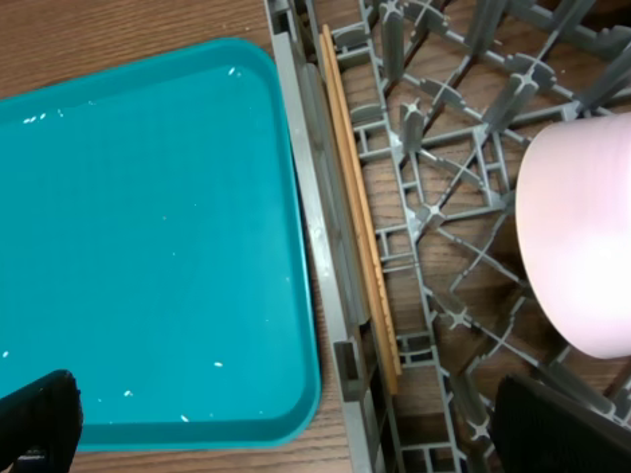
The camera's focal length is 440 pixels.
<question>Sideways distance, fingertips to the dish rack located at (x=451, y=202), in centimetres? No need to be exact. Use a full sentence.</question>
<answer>The left-right offset of the dish rack located at (x=451, y=202) with respect to the end effector is 11 centimetres to the right.</answer>
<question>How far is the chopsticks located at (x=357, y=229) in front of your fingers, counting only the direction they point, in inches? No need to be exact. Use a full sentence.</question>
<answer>Only counting the approach direction, the chopsticks located at (x=357, y=229) is forward of the fingertip plane by 7 inches.</answer>
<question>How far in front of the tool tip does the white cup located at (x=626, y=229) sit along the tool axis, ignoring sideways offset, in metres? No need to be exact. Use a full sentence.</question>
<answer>To be level with the white cup located at (x=626, y=229), the gripper must still advance 0.08 metres.</answer>
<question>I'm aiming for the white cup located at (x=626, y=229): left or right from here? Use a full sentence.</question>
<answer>To center on the white cup located at (x=626, y=229), the arm must translate right.</answer>
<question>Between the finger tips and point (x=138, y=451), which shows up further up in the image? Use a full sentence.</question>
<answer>In the image, the finger tips appear further up.</answer>
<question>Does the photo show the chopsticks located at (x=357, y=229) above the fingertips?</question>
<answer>Yes.</answer>
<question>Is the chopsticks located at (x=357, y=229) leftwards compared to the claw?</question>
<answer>no</answer>
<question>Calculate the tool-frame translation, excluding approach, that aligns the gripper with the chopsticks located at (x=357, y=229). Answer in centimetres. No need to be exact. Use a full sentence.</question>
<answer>The gripper should go 4 centimetres to the right and 4 centimetres down.</answer>
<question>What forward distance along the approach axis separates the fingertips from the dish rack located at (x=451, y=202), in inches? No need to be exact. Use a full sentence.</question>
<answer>Depth-wise, along the approach, the dish rack located at (x=451, y=202) lies in front of the fingers by 8 inches.</answer>
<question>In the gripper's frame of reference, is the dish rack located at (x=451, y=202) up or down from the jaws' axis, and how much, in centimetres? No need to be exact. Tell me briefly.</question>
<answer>It's 3 centimetres down.</answer>
